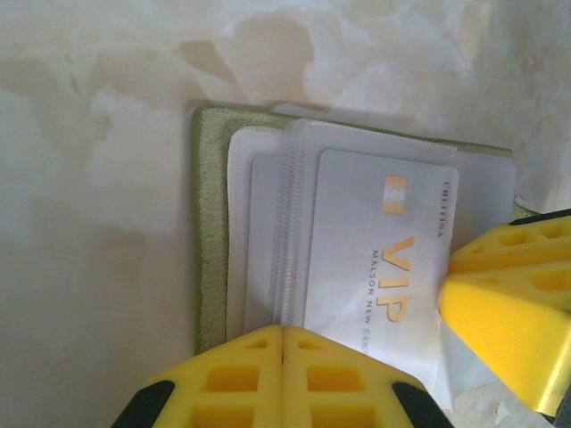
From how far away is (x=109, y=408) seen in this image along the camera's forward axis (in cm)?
7.8

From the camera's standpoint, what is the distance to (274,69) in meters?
0.095

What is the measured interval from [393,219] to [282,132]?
0.143 feet

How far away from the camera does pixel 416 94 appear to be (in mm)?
128

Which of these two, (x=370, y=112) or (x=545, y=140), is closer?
(x=370, y=112)

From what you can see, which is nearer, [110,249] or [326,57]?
[110,249]

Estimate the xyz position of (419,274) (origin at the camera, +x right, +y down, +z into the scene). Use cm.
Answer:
(4.5, 1.9, 11.3)

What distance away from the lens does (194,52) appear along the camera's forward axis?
0.083 metres

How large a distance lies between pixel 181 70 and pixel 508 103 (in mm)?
159

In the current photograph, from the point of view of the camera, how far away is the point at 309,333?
85 millimetres

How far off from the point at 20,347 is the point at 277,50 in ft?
0.298

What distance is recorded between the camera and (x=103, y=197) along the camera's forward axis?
0.074 meters

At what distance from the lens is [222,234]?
0.088 meters

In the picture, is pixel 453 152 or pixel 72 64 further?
pixel 453 152

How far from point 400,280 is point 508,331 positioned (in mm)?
31

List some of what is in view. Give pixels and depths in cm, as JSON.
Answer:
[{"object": "card holder", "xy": [210, 223], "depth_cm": 8.6}, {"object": "pale credit card", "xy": [375, 232], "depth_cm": 10.4}]

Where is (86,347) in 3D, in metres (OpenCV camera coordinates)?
(-0.041, 0.028, 0.075)

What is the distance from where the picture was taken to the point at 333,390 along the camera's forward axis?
7.2 centimetres
